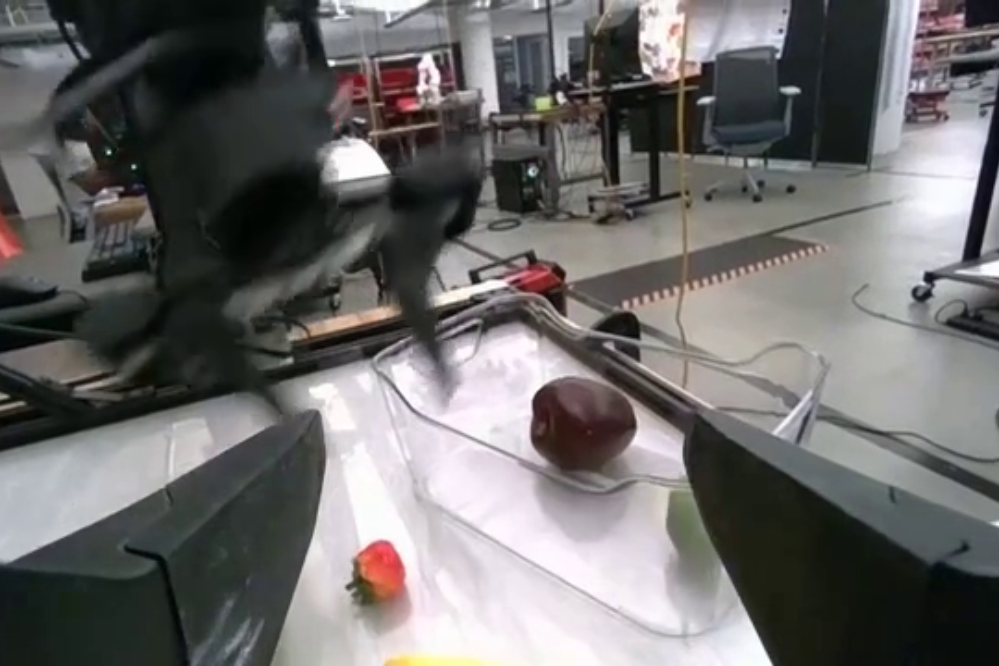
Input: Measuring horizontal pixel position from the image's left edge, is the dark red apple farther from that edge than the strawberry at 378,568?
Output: yes
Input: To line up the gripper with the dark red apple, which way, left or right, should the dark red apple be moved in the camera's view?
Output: left
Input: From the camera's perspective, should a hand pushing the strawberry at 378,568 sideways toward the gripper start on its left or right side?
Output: left
